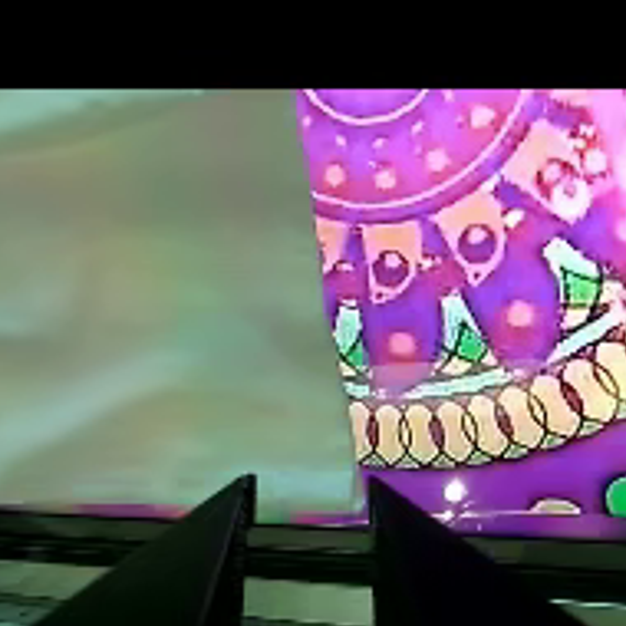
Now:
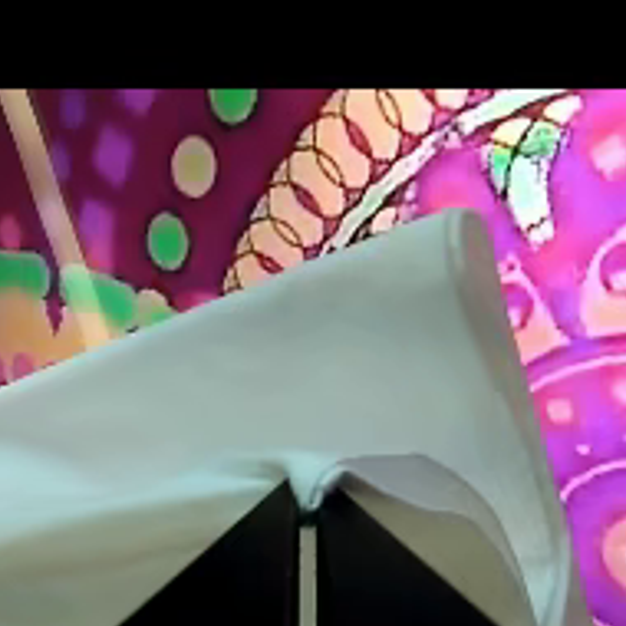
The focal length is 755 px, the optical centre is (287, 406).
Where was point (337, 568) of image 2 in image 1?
on the gripper
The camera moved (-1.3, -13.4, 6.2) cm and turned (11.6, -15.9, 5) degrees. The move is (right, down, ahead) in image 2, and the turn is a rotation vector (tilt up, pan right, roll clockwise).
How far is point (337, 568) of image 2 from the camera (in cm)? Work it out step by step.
In image 1: it moves with the camera, so can't triangulate
Depth ~ 12.0 cm
